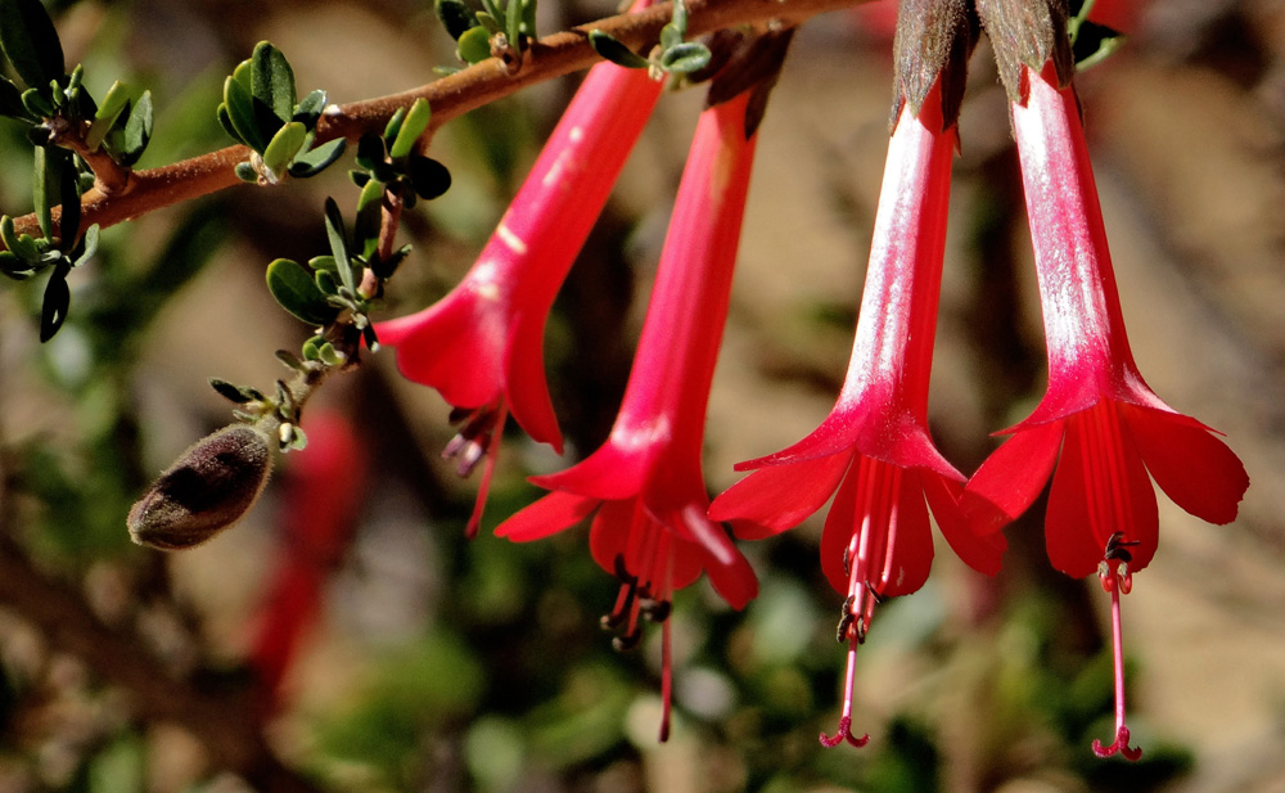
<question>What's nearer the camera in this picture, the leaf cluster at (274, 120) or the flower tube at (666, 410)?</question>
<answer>The leaf cluster.</answer>
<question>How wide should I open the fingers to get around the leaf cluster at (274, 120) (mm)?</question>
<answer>Roughly 12 millimetres.</answer>
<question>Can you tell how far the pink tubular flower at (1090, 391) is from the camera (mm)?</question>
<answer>Roughly 178 millimetres.</answer>
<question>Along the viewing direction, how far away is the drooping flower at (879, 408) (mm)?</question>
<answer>Roughly 185 millimetres.</answer>
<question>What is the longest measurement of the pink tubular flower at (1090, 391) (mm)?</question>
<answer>Roughly 75 millimetres.</answer>
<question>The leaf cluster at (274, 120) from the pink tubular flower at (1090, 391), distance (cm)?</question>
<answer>Roughly 8.7 centimetres.</answer>
